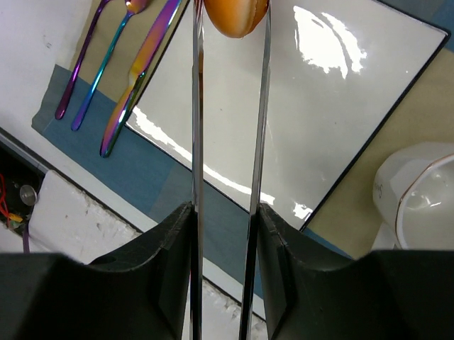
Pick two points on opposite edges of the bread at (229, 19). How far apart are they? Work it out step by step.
True size ~ 3.6 cm
Edges: (210, 19), (262, 19)
Size in the image = 262 - 210 = 52 px
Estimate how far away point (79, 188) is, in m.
0.366
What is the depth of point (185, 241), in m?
0.114
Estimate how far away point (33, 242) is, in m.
0.402
